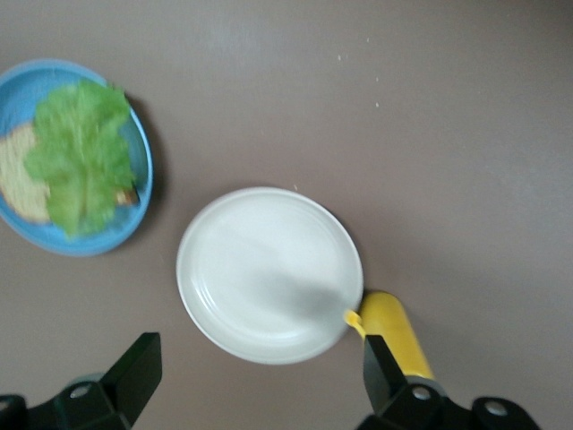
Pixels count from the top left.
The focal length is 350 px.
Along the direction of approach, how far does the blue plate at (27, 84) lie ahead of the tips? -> 0.212 m
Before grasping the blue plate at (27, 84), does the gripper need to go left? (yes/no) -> Yes
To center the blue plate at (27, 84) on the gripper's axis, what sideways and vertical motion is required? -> Left 0.255 m, up 0.172 m
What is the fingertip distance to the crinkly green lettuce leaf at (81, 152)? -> 0.290 m
